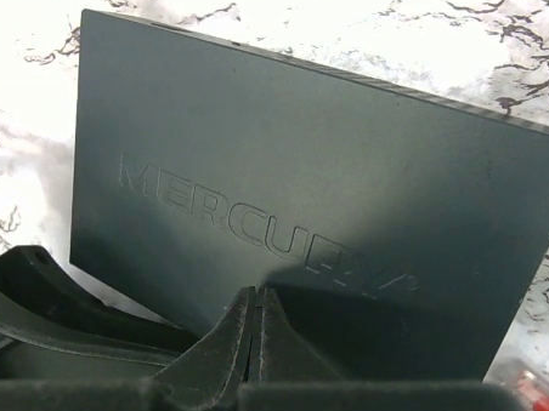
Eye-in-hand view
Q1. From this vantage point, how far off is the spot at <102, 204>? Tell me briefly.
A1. I'd say 178 millimeters.

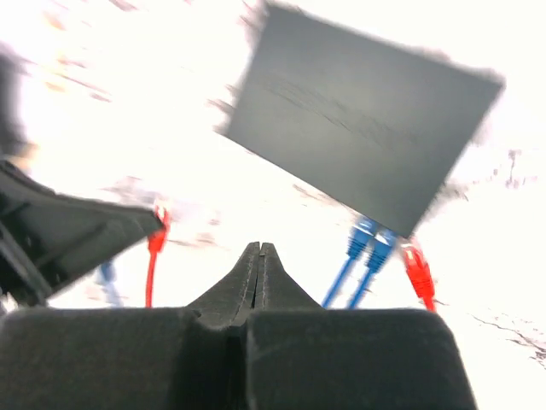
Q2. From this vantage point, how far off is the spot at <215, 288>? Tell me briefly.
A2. I'd say 94 millimeters.

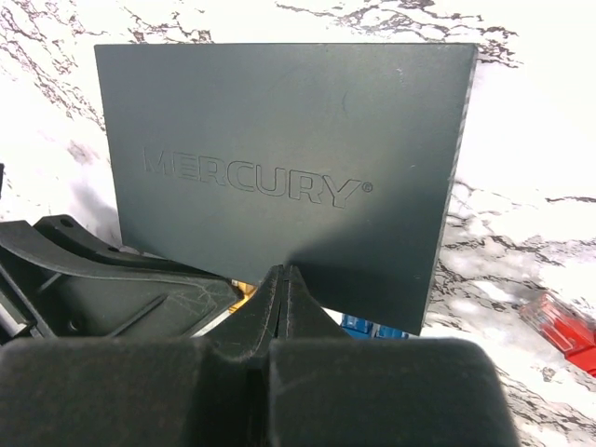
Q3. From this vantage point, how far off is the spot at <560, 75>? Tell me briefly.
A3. I'd say 113 millimeters.

